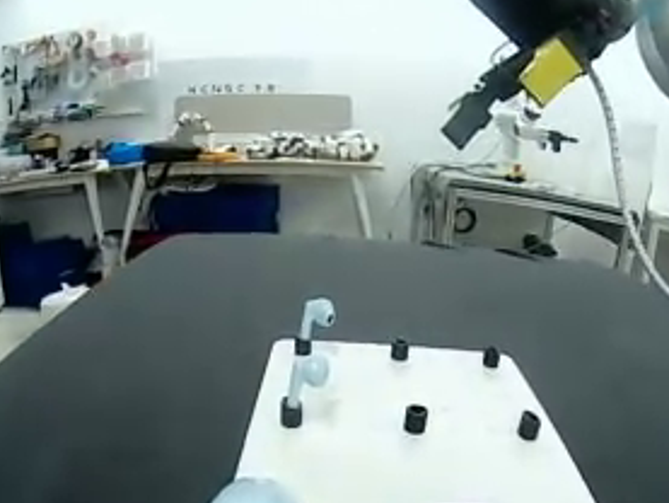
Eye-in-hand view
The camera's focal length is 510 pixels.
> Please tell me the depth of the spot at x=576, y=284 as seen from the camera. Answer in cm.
58.5 centimeters
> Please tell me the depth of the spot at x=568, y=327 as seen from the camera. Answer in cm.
42.5 centimeters
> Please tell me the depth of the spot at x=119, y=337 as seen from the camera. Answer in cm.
34.9 centimeters
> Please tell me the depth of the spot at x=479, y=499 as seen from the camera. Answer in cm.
18.5 centimeters
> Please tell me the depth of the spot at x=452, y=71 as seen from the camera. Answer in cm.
293.3 centimeters
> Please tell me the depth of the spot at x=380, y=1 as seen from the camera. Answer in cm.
287.7 centimeters
